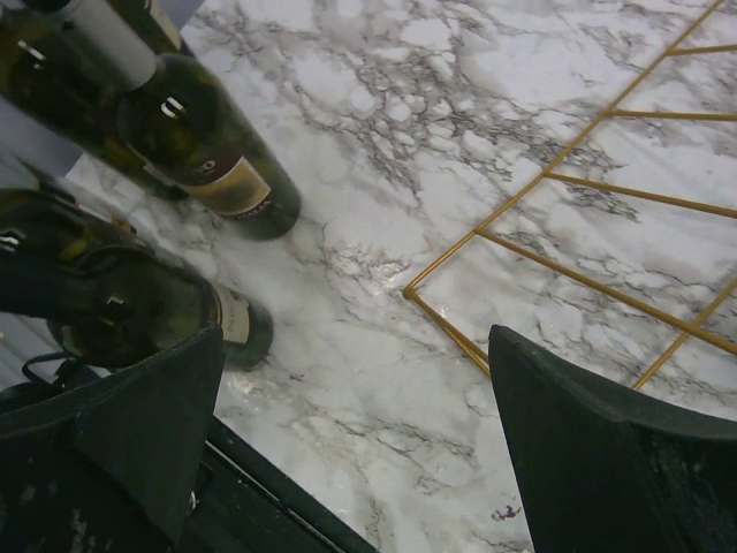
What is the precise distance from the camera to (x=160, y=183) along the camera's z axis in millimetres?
444

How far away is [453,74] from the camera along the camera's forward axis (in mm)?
475

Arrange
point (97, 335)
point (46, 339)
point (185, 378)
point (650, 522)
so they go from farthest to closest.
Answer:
point (46, 339)
point (97, 335)
point (185, 378)
point (650, 522)

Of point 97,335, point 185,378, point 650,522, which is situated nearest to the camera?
point 650,522

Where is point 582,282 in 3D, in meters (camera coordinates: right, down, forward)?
(0.192, 0.003, 0.411)

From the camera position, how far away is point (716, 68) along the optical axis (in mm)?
436

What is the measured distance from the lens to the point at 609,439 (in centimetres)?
7.3

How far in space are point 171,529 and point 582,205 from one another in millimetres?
424

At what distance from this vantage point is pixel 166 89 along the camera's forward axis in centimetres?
26.2

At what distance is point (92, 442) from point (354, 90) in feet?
1.547

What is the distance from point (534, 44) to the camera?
0.469 m

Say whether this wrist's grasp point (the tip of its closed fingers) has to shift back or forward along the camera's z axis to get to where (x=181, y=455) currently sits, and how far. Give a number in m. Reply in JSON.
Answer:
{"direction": "back", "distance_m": 0.033}

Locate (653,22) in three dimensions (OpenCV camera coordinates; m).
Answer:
(0.288, -0.263, 0.456)

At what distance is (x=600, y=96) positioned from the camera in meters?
0.447

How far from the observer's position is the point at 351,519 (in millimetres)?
396

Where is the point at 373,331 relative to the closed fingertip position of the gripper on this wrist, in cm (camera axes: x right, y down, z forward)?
(0.7, 2.9, 28.0)

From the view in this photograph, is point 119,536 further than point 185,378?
No

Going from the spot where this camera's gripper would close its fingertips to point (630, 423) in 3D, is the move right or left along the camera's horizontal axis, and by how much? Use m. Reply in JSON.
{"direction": "right", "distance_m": 0.046}

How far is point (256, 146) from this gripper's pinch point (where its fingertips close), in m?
0.243

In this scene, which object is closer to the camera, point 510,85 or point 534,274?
point 534,274

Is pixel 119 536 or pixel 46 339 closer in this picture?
pixel 119 536

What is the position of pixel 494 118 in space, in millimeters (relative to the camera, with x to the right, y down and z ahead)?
(125, -165, 457)

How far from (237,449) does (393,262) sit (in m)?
0.233

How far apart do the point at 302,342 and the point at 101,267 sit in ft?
0.703

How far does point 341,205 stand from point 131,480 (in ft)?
1.270

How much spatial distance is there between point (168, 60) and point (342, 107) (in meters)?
0.244

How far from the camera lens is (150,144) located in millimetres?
283
